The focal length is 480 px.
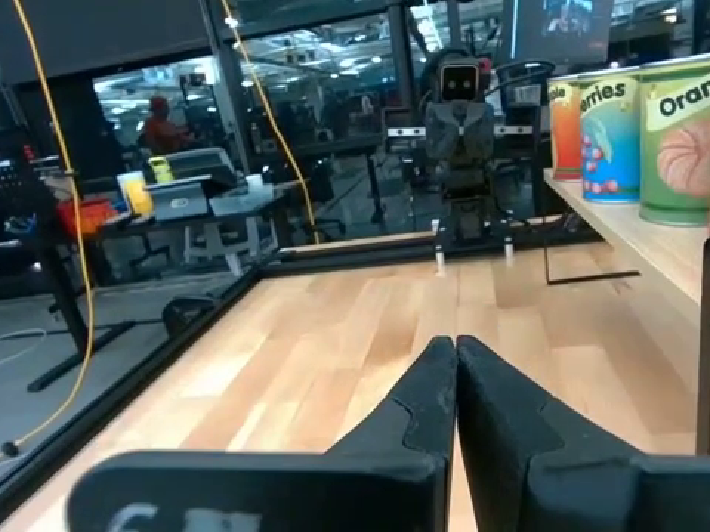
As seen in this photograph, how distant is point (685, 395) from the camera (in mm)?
344

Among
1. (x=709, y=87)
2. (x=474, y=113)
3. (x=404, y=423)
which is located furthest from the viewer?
(x=474, y=113)

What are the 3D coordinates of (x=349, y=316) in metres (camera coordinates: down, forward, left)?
(0.065, 0.610, 0.005)

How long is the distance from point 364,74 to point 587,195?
3345mm

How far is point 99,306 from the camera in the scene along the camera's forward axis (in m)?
3.65

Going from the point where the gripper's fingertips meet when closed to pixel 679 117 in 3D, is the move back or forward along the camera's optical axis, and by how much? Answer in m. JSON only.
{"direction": "forward", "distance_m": 0.160}

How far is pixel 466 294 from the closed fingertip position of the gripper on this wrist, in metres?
0.51

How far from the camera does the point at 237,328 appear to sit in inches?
25.38

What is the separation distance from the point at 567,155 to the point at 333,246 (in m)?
0.52

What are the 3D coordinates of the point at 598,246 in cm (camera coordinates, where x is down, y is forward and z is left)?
(-3.0, 67.5, -36.2)

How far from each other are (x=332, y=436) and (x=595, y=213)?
10.71 inches

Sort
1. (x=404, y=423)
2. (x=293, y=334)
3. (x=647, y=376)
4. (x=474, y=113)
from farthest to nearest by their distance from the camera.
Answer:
1. (x=293, y=334)
2. (x=474, y=113)
3. (x=647, y=376)
4. (x=404, y=423)

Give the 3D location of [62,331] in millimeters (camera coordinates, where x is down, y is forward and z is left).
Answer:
(426, 3279, 1868)

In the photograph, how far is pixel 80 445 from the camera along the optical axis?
45.4 centimetres

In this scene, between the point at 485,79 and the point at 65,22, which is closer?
the point at 485,79

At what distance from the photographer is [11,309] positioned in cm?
396.9

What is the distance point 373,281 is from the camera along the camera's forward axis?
0.72 m

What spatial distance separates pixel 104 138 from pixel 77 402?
2.08 meters

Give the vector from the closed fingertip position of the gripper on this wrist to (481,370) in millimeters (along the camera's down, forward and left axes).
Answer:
(-1, -24, -1)

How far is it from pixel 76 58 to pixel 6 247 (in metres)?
1.78

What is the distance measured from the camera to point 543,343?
0.46m

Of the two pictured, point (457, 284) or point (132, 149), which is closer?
point (457, 284)

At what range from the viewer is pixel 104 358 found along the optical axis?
2.78m

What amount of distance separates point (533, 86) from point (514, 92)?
1.01 inches

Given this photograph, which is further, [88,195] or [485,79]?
[88,195]

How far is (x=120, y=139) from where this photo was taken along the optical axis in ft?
11.89

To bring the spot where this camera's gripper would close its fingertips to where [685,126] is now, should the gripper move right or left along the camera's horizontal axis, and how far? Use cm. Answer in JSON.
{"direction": "right", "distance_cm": 17.7}
